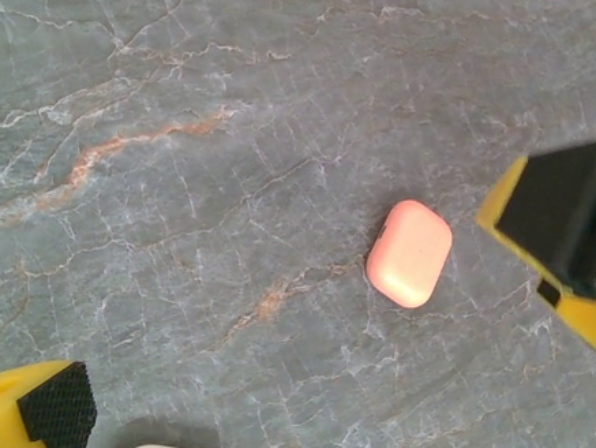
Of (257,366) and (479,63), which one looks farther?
(479,63)

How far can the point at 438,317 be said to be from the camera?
0.335 m

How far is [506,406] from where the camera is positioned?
0.348 m

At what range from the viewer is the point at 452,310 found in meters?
0.340

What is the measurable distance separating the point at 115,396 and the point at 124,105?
13.7cm

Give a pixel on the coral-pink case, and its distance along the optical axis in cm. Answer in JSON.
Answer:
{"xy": [409, 253], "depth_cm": 30.7}

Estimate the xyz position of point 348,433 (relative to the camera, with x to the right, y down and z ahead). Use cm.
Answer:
(2.8, 11.4, 29.8)

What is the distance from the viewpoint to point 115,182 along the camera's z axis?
0.866ft

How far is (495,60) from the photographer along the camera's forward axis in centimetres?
39.1

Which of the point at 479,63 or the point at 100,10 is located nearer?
the point at 100,10

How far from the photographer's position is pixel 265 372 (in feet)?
0.928

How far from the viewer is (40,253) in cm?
24.7

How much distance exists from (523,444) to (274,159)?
24.8 centimetres

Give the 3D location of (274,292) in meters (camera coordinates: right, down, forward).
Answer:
(-0.012, 0.036, 0.291)

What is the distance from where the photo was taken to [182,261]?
0.272 m

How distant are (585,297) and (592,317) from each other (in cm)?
8.7

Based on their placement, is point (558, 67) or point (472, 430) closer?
point (472, 430)
